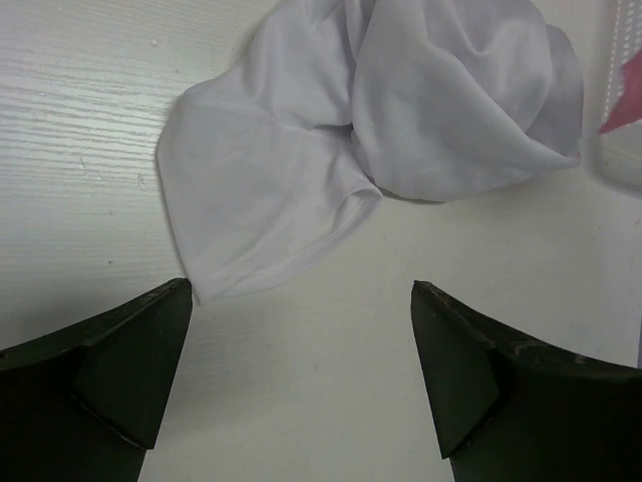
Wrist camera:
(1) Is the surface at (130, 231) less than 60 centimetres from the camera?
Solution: yes
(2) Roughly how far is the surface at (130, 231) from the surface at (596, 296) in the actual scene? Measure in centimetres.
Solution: Close to 62.1 centimetres.
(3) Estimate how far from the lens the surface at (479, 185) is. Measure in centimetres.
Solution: Roughly 31.4 centimetres.
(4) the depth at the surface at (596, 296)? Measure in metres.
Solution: It's about 0.565 metres away.
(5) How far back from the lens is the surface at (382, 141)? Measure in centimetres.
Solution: The camera is 28.3 centimetres from the surface at (382, 141).
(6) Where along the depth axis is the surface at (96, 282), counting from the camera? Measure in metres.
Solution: It's about 0.230 metres away.
